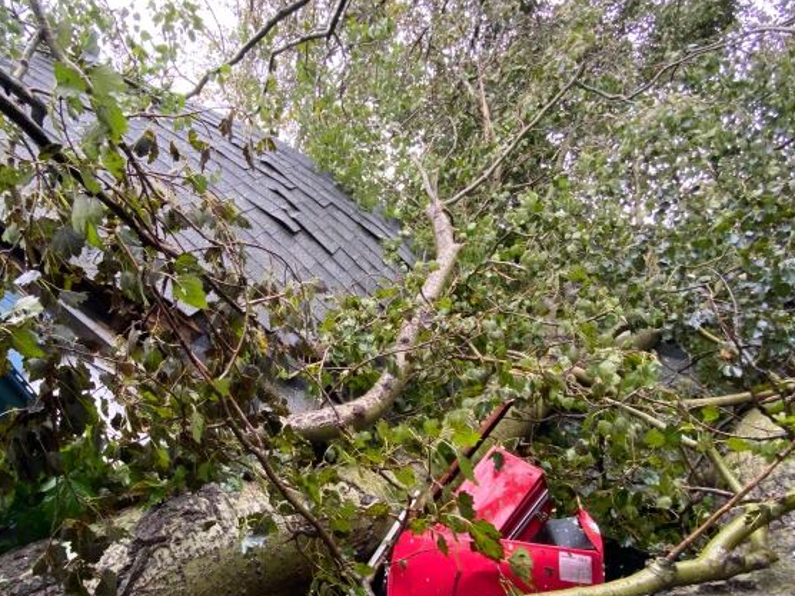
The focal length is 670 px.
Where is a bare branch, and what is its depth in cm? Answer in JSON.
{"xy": [402, 345], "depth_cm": 187.3}
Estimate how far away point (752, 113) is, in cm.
263.5
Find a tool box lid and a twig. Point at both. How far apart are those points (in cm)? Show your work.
Tool box lid: pixel (506, 492), depth ≈ 169.7 cm
Twig: pixel (731, 502), depth ≈ 116.4 cm
Offset across the image ≈ 26.5 cm
Depth offset = 169.7 − 116.4 = 53.3 cm
Straight-line distance = √(offset across the image² + depth offset²) = √(26.5² + 53.3²) = 59.5 cm
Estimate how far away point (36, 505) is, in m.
1.346
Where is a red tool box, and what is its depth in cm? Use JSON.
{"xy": [484, 575], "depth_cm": 149.6}
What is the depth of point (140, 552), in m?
1.288
